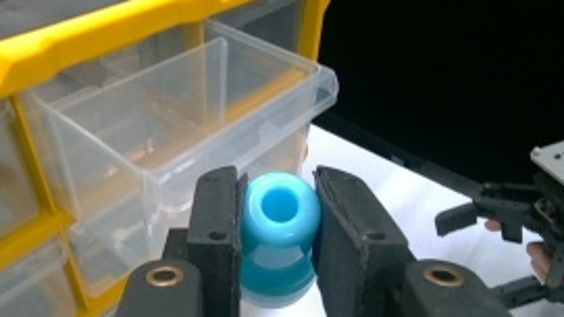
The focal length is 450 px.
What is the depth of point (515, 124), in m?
1.00
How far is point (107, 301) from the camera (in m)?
0.33
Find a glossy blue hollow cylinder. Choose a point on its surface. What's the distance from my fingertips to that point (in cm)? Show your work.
Where the fingertips would meet: at (267, 209), depth ~ 11.4 cm
Glossy blue hollow cylinder: at (282, 205), depth ~ 10.4 cm
Forward = object depth - fingertip depth = 10.4 - 11.4 = -1.0 cm
Right of the fingertips ~ 0.3 cm
Down from the fingertips ~ -0.2 cm
Straight-line distance = sqrt(forward**2 + right**2 + down**2) = sqrt((-1.0)**2 + 0.3**2 + (-0.2)**2) = 1.1 cm
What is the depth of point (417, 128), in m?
1.19
